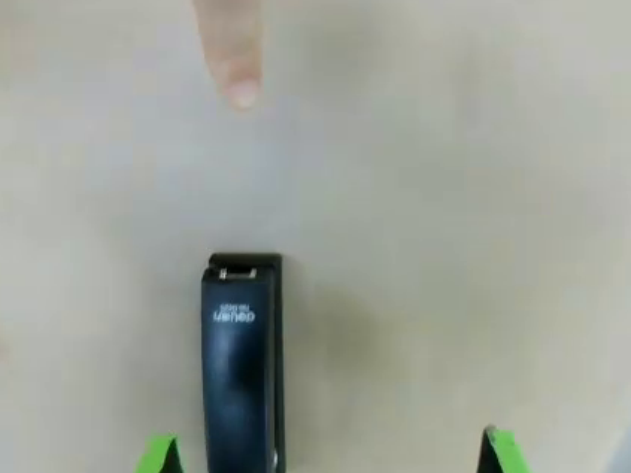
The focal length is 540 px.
Operator: Measure how far the black stapler @ (242, 390) and point (211, 315) are from each other.
Robot: 33 mm.
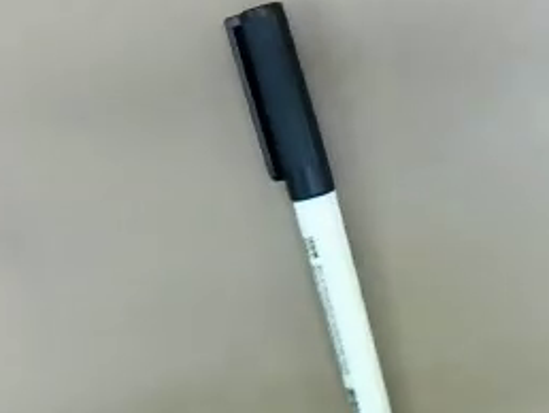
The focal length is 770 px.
Operator: Measure how far the marker @ (320, 248) and point (162, 56) are from each other.
Robot: 66 mm.
